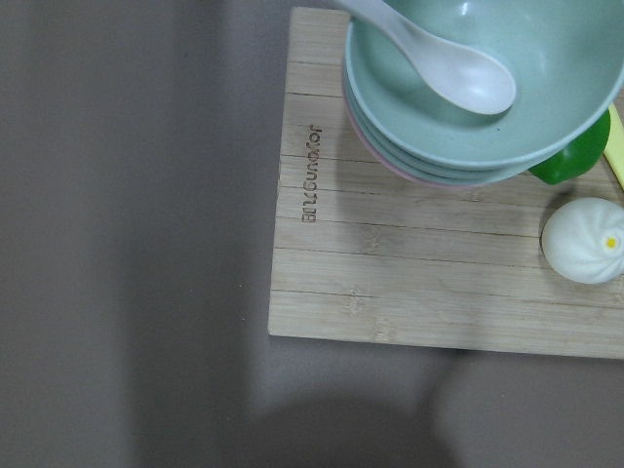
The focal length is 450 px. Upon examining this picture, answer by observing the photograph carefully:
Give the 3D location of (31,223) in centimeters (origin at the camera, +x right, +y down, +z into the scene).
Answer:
(-21.2, -0.7, 33.8)

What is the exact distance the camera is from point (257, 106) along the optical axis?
0.339 m

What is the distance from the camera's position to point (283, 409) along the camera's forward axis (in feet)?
1.124

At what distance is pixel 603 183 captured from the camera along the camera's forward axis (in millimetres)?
335

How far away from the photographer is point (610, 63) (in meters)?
0.218

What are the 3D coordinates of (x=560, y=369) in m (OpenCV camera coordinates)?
(0.189, 0.105, 0.345)

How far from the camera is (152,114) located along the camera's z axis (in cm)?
33.8

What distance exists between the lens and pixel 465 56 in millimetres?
265

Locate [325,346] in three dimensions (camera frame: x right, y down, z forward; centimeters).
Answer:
(0.9, 8.7, 34.3)

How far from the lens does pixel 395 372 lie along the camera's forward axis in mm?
344

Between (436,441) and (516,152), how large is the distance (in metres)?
0.228

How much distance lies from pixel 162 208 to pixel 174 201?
1.0 cm

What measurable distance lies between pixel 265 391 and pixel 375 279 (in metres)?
0.120

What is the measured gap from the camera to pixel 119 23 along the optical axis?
0.337 m

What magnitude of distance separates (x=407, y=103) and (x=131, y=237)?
220 mm

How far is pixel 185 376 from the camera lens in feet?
1.120

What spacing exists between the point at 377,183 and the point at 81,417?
28.5 cm

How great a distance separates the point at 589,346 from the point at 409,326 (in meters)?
0.136
